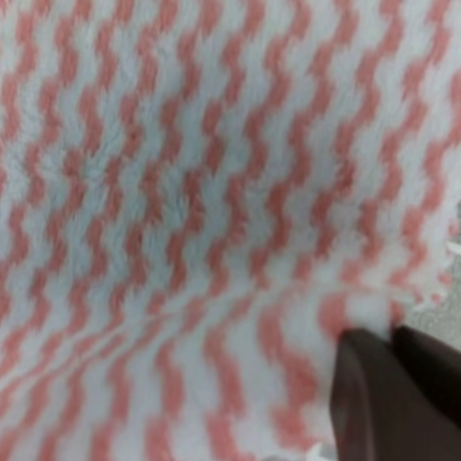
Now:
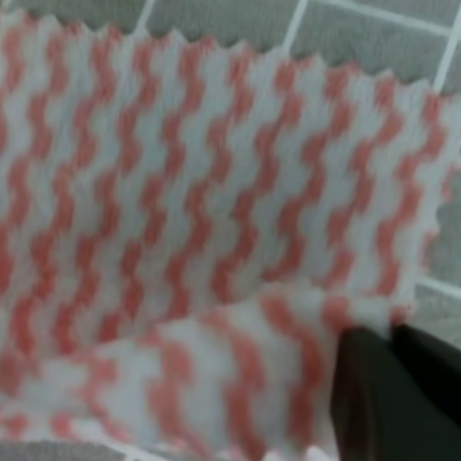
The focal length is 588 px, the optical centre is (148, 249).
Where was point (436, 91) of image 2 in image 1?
out of view
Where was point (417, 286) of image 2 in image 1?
out of view
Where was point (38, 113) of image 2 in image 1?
out of view
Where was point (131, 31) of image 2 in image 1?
out of view
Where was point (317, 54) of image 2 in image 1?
out of view
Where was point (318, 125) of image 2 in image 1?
out of view
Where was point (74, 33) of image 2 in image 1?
out of view
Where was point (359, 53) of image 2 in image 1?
out of view
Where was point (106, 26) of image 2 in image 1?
out of view
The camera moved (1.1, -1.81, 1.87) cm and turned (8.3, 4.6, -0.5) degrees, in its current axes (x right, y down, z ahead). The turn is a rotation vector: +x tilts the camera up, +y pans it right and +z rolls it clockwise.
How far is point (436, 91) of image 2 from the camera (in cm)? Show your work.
Match in image 1: out of view, so can't triangulate
Depth by eye: about 18.4 cm
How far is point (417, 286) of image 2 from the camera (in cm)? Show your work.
Match in image 1: out of view, so can't triangulate
Depth by eye: about 17.6 cm
